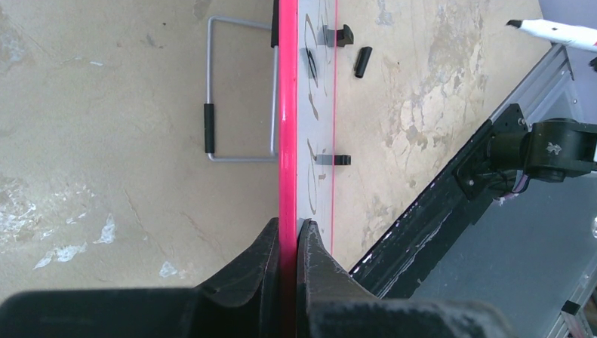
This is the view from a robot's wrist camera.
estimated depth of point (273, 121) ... 15.0 in
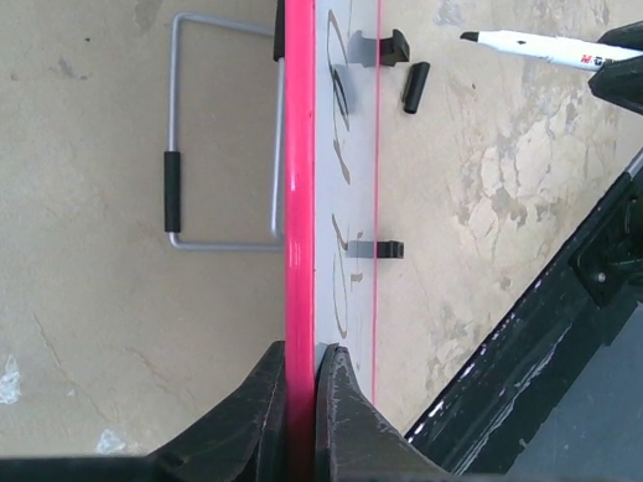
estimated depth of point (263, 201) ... 15.0 in
